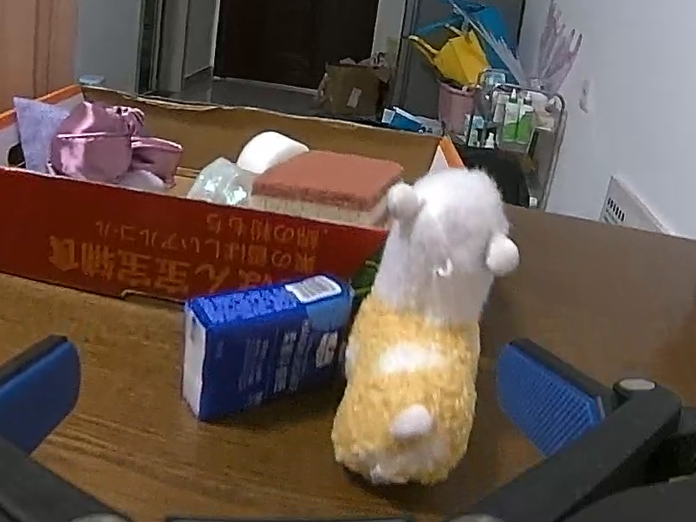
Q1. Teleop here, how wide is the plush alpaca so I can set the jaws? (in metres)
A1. 0.054 m

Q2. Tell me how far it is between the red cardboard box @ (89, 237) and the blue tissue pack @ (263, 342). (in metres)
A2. 0.132 m

